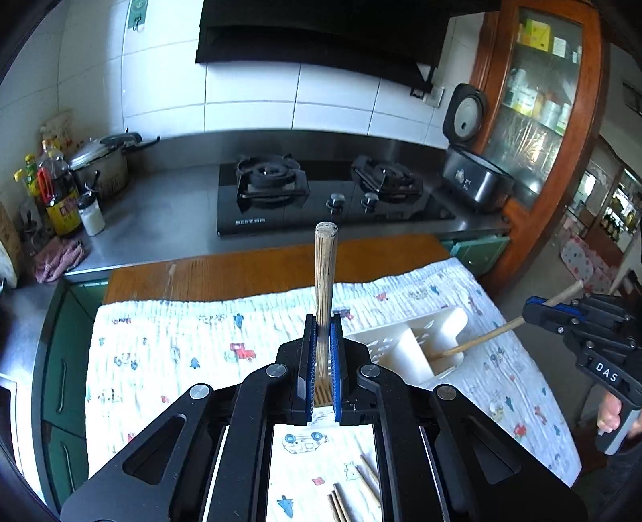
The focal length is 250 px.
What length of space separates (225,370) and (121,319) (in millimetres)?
214

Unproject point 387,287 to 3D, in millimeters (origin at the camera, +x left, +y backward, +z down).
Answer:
(-121, -457, 53)

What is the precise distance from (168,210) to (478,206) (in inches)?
42.65

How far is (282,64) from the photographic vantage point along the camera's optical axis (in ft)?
2.171

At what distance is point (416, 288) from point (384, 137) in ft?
2.586

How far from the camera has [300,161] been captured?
2.965 ft

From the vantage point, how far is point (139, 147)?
0.587m

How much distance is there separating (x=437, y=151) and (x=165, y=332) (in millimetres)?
1335

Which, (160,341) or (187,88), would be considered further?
(187,88)

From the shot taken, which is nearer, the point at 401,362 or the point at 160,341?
the point at 401,362

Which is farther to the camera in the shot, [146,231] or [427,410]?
[146,231]

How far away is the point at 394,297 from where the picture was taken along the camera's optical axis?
0.442m

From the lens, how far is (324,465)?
0.723 feet

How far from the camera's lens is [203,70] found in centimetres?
57.8

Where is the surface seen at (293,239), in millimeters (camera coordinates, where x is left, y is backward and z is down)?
(69, -554, -45)

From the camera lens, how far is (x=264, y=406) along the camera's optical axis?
6.2 centimetres

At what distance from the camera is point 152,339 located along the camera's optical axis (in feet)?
0.985

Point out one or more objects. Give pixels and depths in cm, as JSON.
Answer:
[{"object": "wooden chopstick", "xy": [326, 277], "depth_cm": 10.4}]
